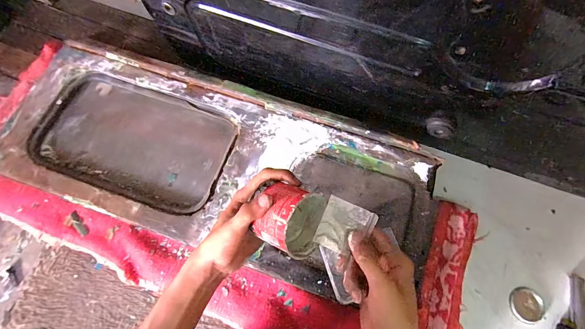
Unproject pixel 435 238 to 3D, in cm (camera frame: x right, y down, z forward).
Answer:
(30.9, 16.1, 67.0)

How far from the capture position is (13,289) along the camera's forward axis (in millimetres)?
1359

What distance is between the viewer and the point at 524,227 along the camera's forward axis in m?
0.725

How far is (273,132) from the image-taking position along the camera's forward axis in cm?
73.9

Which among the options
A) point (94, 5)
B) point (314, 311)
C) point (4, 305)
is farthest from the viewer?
point (4, 305)

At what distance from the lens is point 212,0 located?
2.179 feet

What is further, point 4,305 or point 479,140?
point 4,305

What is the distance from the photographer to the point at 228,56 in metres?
0.766

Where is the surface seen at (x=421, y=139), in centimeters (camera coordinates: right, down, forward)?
(29.9, -5.7, 71.3)

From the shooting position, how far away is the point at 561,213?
0.728 meters

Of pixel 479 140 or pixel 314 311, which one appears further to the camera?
pixel 479 140

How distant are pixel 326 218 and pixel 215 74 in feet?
1.888

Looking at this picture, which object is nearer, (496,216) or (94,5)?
(496,216)

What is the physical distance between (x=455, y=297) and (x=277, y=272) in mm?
378

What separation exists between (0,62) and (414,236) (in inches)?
46.79

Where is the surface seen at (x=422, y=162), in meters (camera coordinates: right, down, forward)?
(0.292, -0.004, 0.695)

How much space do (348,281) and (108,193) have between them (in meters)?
0.587

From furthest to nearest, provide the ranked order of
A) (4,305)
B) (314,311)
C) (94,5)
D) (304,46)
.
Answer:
(4,305), (94,5), (304,46), (314,311)

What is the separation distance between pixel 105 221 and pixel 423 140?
2.452 ft

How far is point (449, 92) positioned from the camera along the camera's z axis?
651 mm

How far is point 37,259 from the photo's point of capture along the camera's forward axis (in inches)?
53.45

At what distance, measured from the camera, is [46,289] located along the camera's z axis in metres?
1.306

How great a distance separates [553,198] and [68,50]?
1259 mm
